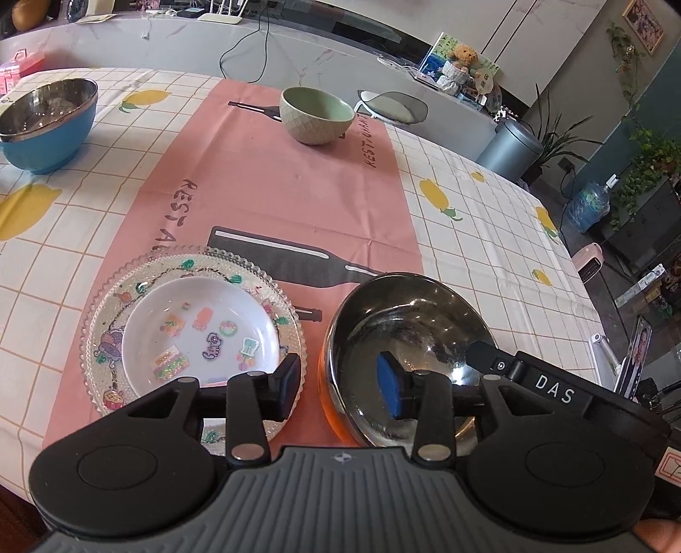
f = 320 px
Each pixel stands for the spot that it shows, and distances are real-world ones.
What is the direct line distance between the point at (138,241) and the point at (472,52)? A rough figure will do.
Answer: distance from the point at (138,241) to the point at (472,52) is roughly 1718mm
Checking: how far is the point at (191,218) from my camera right now? A rough figure will do.
Answer: The distance between the camera and the point at (191,218) comes out to 248mm.
the depth at the point at (162,75)? A rough figure will do.
Answer: From where the picture was taken, the point at (162,75) is about 366mm away.
the point at (539,168) further than 4000mm from cam
(Y/N)
Answer: N
Which has the lower depth value, the point at (188,173) or the point at (138,241)?
Answer: Between the point at (188,173) and the point at (138,241), the one closer to the camera is the point at (138,241).
So how far away from us is the point at (472,52) in this picture? A rough figure will do.
Answer: In camera coordinates, the point at (472,52) has a depth of 1196mm.
Estimate the distance from the camera to the point at (352,59). A rough figure will do.
Answer: By my estimate, the point at (352,59) is 1143mm from the camera.
